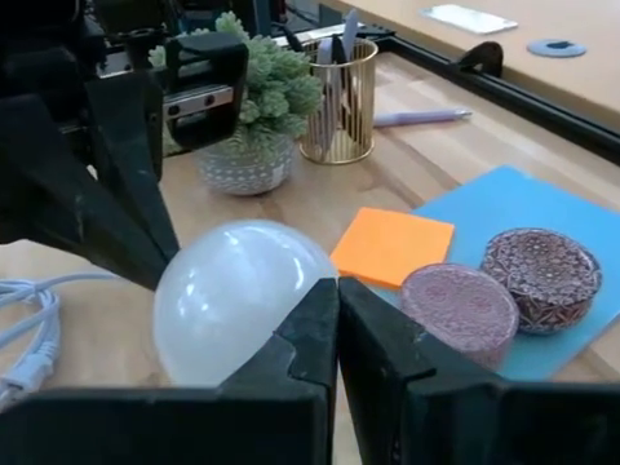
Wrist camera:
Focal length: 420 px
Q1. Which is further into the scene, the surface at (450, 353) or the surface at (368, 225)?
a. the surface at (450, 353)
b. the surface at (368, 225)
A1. b

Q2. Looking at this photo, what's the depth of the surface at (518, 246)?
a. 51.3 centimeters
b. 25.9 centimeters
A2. b

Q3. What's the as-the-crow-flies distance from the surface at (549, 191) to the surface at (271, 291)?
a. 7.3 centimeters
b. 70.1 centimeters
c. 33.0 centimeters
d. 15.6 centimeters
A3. c

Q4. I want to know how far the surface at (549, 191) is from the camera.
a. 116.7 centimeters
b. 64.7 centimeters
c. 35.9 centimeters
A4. c

